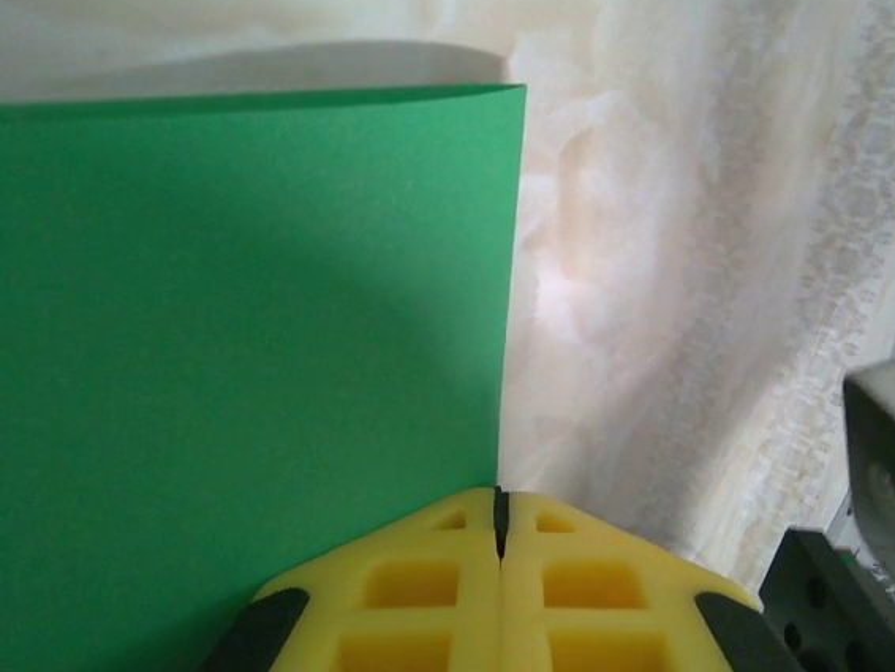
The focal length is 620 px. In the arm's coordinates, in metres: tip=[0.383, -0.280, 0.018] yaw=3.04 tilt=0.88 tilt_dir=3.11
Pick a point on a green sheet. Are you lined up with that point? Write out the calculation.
Green sheet: pixel (255, 288)
Going straight down, the gripper lands at: (481, 513)
Offset right in the image ≈ -0.029 m
Offset up in the image ≈ 0.046 m
Image right, in the arm's axes = (cos(yaw), sin(yaw)) = (cos(3.04), sin(3.04)) = (-0.995, 0.101)
Image up, in the arm's axes = (-sin(yaw), cos(yaw)) = (-0.101, -0.995)
Move = offset right · image right + offset up · image up = -0.029 · (-0.995, 0.101) + 0.046 · (-0.101, -0.995) = (0.024, -0.049) m
Target = tip + move = (0.383, -0.280) + (0.024, -0.049) = (0.407, -0.329) m
Distance to move = √(0.024² + (-0.049)²) = 0.055 m
Lined up (within 0.02 m)? 0.055 ≥ 0.02, so no
